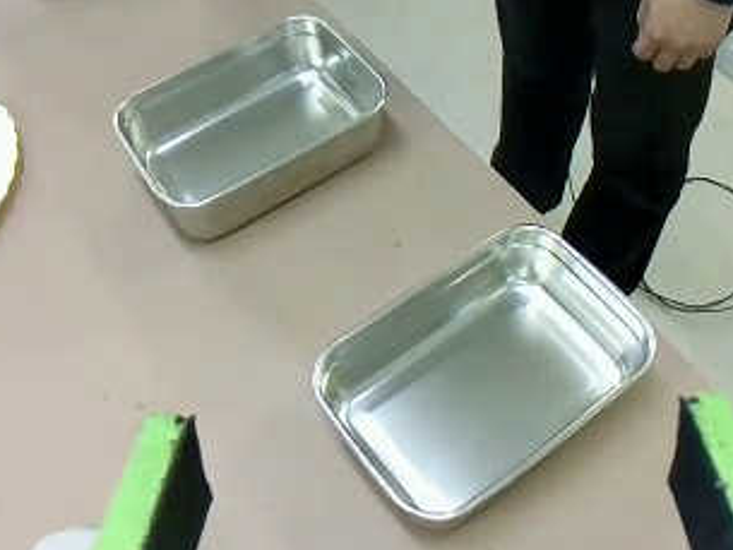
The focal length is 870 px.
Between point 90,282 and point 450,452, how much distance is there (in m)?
0.282

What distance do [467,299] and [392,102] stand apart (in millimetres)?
194

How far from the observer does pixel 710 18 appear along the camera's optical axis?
690 millimetres

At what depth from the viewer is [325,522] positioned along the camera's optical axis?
1.655 feet

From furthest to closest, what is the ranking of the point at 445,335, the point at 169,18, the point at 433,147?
the point at 169,18 > the point at 433,147 > the point at 445,335

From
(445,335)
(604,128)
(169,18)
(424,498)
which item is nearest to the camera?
(424,498)

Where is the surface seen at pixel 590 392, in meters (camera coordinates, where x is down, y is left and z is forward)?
(0.077, -0.142, 0.540)

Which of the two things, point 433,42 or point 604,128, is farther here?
point 433,42

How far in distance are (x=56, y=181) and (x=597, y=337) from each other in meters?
0.425

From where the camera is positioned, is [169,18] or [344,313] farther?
[169,18]

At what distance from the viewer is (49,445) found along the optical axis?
21.12 inches

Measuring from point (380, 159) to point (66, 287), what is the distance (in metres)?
0.252

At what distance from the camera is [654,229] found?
1.284 metres

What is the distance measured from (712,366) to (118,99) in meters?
1.193

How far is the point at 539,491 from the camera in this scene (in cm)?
50.7

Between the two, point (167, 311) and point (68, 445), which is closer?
point (68, 445)

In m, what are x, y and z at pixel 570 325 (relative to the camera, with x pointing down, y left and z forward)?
(0.034, -0.133, 0.558)

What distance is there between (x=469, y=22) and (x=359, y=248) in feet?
5.100

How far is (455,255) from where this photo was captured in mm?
599

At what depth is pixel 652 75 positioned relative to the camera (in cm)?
97.9

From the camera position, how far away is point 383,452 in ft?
1.729

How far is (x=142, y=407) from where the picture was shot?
55.0 centimetres

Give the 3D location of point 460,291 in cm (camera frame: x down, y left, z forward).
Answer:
(1.1, -6.0, 55.6)
